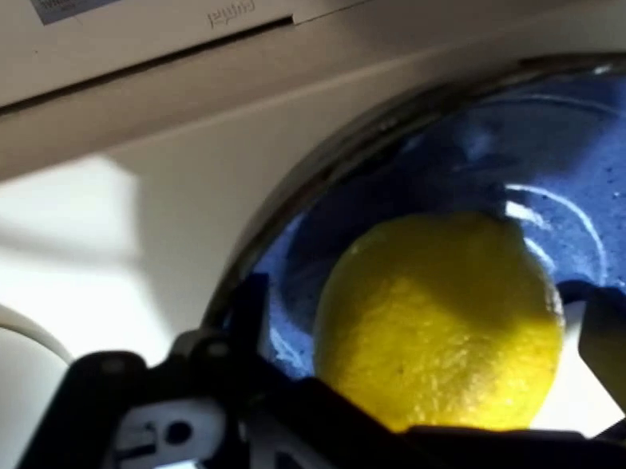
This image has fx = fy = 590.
Q: Is the point at (57, 365) nearer to the point the photo was taken from than the point at (417, 88)? Yes or no?
A: no
Q: what's the real distance the point at (377, 274) to the point at (17, 106)
Report lengths in centimeters. Use a full sentence.
A: The segment joining the point at (377, 274) and the point at (17, 106) has a length of 30.0 cm.
Q: What's the distance from my viewpoint to the point at (17, 106), in centimeters? Use a full sentence.
A: The camera is separated from the point at (17, 106) by 36.1 cm.
Q: Work out whether the point at (144, 39) or the point at (394, 395) is the more distant one. Use a full sentence.
A: Depth comparison of the point at (144, 39) and the point at (394, 395): the farther is the point at (144, 39).
Q: Compute the depth of the point at (436, 264) in camera coordinates. Report lengths in centimeters. Use a full sentence.
A: From the lens, the point at (436, 264) is about 14.8 cm away.
Q: What depth would a depth sensor at the camera report for the point at (377, 274), in centimeters? Use a full sentence.
A: From the viewpoint of this photo, the point at (377, 274) is 15.3 cm away.
Q: What distance is there between the point at (57, 365) and the point at (436, 264), in centimeters? Use a full sentence.
A: The distance of the point at (57, 365) from the point at (436, 264) is about 15.0 cm.
